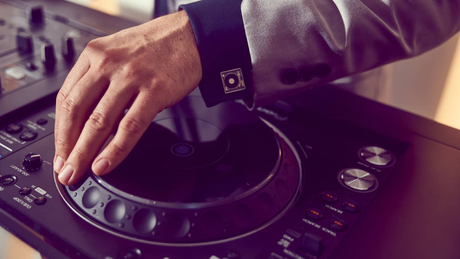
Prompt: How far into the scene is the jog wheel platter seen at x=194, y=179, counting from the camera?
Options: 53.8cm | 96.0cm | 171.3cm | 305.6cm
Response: 53.8cm

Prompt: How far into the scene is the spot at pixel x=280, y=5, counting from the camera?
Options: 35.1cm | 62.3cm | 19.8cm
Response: 62.3cm

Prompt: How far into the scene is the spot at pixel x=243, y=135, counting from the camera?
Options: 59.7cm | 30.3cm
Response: 59.7cm

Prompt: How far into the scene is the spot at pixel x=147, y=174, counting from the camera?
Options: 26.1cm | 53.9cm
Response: 53.9cm

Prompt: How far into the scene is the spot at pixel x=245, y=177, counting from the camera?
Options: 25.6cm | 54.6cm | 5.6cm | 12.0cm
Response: 54.6cm

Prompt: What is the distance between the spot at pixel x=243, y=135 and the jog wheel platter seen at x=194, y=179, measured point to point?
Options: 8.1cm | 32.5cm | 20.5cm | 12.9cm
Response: 8.1cm

